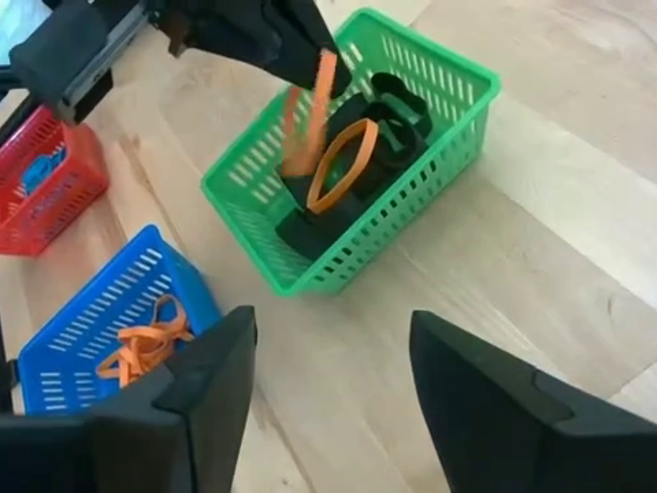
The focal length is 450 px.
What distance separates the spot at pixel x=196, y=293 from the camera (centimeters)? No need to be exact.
29cm

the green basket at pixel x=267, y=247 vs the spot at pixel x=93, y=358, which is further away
the spot at pixel x=93, y=358

